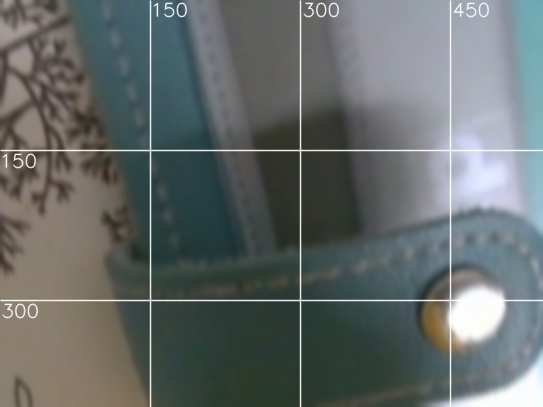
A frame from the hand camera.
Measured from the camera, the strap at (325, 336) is 7.2 centimeters away.
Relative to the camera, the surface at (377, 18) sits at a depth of 7.9 centimeters.
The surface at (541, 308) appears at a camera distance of 7.4 centimeters.
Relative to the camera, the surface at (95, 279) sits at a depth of 8.5 centimeters.
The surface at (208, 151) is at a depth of 7.8 centimeters.
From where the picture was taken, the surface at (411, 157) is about 8.4 centimeters away.
